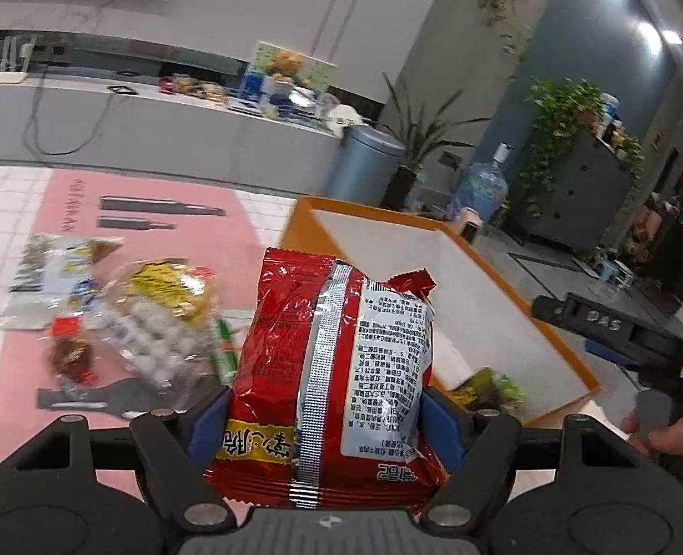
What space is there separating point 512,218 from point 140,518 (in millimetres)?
2926

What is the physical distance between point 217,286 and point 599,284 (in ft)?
10.761

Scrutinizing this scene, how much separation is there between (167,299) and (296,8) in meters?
1.652

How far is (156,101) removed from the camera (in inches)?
50.71

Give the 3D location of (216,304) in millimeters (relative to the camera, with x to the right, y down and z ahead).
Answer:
(-121, 26, 389)

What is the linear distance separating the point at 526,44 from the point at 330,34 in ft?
4.073

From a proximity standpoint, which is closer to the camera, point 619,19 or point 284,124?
point 284,124

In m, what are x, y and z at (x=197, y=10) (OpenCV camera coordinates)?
(-0.561, -1.079, 1.332)

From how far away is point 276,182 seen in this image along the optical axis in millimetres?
1705

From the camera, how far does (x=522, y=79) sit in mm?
2136

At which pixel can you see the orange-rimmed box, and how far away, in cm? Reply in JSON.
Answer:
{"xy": [487, 304], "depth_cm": 44.6}

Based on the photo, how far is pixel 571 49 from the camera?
6.916 ft

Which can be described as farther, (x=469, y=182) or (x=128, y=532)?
(x=469, y=182)

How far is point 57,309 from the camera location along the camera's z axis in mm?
271

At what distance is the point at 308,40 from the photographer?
5.288 ft

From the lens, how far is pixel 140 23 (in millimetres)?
1266

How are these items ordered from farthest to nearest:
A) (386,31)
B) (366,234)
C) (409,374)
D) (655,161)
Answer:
1. (655,161)
2. (386,31)
3. (366,234)
4. (409,374)

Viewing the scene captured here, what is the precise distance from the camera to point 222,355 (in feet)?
1.022

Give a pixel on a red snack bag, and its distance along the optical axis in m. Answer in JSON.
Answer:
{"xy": [328, 369], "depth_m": 0.126}
